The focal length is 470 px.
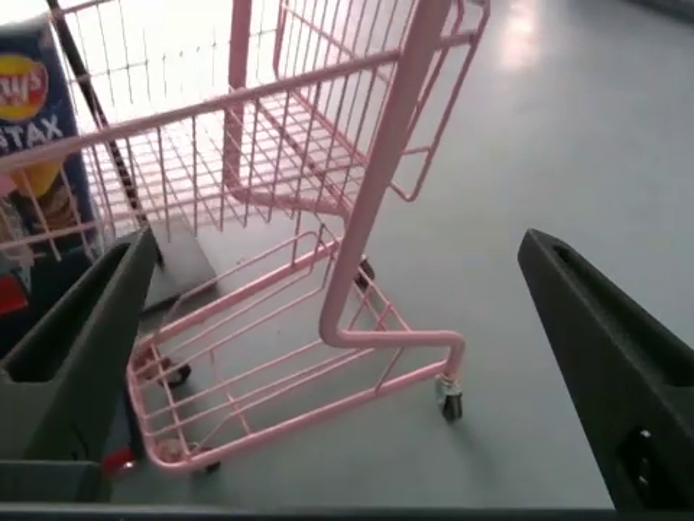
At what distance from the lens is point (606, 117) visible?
181.2 cm

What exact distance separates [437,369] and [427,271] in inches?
15.54

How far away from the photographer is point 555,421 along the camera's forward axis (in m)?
1.01

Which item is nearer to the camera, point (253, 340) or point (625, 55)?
point (253, 340)

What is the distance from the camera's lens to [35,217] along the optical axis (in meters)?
0.37

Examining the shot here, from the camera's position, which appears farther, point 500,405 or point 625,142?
point 625,142

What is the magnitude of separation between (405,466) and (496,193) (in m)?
0.90

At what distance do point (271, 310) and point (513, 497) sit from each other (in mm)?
636

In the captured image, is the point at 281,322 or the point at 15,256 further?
the point at 281,322

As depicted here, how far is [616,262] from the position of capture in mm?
1340

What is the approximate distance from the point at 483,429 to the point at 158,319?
2.554 ft

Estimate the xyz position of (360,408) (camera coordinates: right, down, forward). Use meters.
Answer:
(0.026, 0.312, 1.002)

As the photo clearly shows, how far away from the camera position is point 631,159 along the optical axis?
165.1 cm

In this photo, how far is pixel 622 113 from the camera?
183.7cm

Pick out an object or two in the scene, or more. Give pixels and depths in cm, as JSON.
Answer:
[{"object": "can", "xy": [20, 123], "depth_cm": 32.3}]

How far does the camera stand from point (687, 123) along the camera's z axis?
71.16 inches

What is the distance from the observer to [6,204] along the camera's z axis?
14.09 inches

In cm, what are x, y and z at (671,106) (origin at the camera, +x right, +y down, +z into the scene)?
(120.1, -57.5, 188.6)
